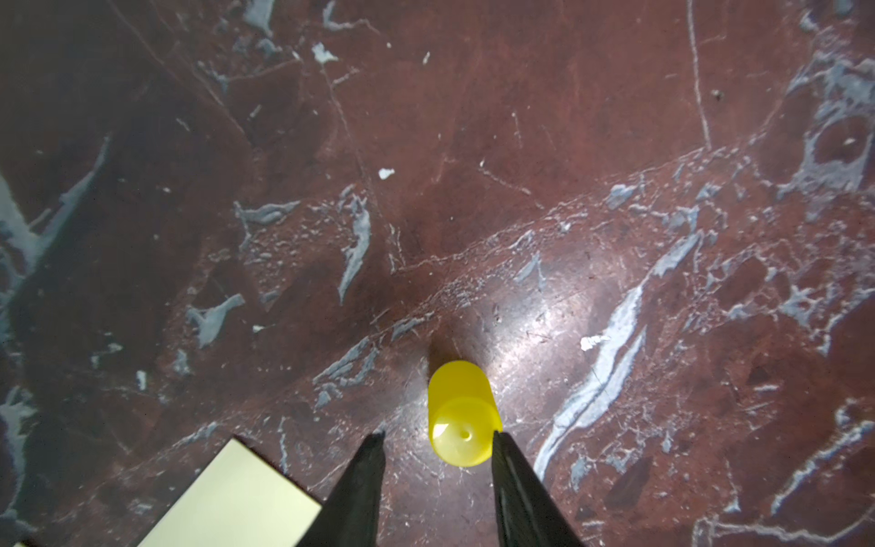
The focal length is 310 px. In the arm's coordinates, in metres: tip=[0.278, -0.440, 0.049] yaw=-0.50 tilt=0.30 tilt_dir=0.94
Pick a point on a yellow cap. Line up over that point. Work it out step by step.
Yellow cap: at (463, 411)
Going straight down, the gripper lands at: (435, 430)
Error right in the picture ≈ 0.008 m
Error up in the picture ≈ 0.006 m
Picture right, in the arm's axes = (cos(yaw), sin(yaw)) = (cos(-0.50), sin(-0.50)) = (0.878, -0.479)
Picture up, in the arm's axes = (-sin(yaw), cos(yaw)) = (0.479, 0.878)
Move = error right * picture right + error up * picture up = 0.008 * (0.878, -0.479) + 0.006 * (0.479, 0.878) = (0.010, 0.001) m
Target = tip + move = (0.278, -0.440) + (0.010, 0.001) = (0.288, -0.439) m
Distance to move = sqrt(0.010^2 + 0.001^2) = 0.010 m
Lined up to begin with (within 0.02 m)? 0.010 < 0.02, so yes
